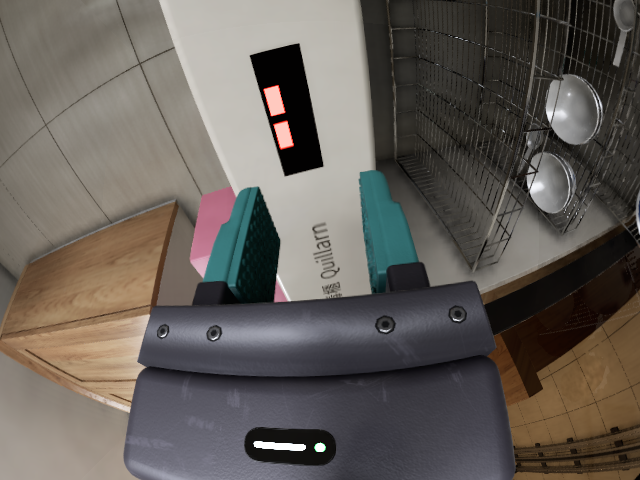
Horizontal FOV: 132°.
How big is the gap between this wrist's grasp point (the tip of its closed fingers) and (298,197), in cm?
6.3

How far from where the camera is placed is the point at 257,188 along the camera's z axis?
0.386 feet

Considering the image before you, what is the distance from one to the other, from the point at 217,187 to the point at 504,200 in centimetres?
65.5

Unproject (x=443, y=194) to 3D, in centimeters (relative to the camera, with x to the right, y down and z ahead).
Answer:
(24.5, -9.0, 51.1)

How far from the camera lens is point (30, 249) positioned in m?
0.596

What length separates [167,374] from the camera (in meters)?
0.059

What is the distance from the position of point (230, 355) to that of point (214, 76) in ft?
0.433

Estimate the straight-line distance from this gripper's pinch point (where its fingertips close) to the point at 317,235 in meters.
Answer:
0.091

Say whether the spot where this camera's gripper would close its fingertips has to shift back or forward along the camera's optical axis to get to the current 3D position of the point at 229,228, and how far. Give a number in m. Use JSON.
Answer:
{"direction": "back", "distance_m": 0.028}

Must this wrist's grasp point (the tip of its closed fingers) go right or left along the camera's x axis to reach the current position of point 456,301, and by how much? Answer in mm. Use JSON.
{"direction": "right", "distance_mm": 35}

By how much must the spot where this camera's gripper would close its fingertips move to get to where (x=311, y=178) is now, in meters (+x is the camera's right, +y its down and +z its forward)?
(-0.004, -0.027, 0.051)

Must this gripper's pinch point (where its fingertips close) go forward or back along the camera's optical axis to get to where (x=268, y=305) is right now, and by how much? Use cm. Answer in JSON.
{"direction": "back", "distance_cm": 6.1}

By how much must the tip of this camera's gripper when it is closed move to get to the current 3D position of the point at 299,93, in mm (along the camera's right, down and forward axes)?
(-9, -66, 7)

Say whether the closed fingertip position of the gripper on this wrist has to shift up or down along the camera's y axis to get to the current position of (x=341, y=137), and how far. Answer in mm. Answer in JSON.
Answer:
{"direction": "up", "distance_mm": 49}

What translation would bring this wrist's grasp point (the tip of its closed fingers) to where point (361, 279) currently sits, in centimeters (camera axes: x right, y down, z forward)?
(4.4, 5.4, 14.9)

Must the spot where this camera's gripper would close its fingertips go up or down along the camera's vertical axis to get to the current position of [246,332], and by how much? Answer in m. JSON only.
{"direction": "down", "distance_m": 0.037}

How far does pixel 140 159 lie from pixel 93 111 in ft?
0.549

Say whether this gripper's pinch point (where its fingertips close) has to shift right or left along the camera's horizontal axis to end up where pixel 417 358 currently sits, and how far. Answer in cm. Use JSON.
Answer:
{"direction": "right", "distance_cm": 2.3}

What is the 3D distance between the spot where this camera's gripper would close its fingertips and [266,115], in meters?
0.064

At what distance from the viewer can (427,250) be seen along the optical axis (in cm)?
44.5
